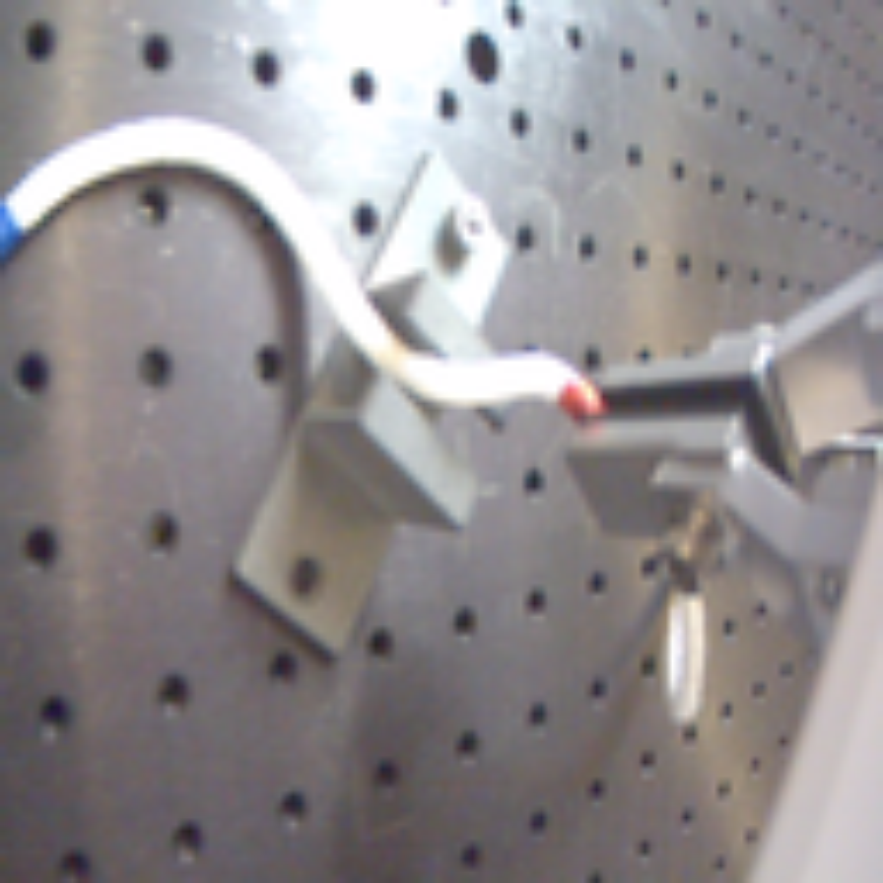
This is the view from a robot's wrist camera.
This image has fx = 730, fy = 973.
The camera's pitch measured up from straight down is 36°.
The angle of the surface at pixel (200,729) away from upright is 90°.
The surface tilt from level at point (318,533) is 3°.
